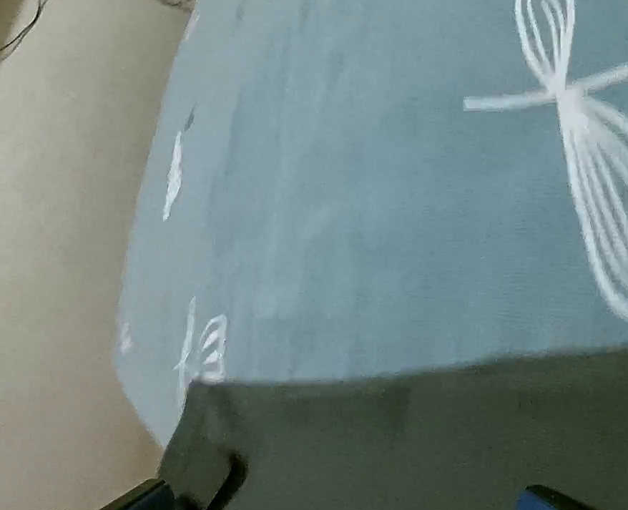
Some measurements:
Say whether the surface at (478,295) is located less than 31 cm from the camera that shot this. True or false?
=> true
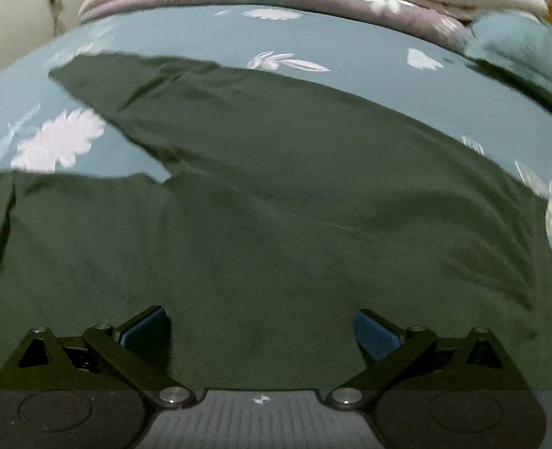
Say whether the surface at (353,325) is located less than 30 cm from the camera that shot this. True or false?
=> true
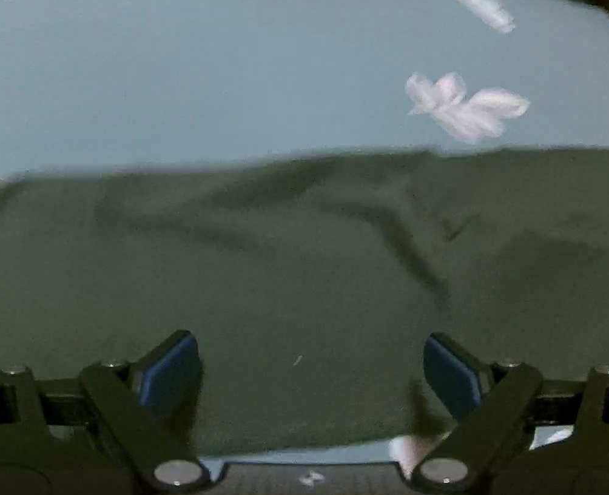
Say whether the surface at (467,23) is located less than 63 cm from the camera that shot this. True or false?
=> true
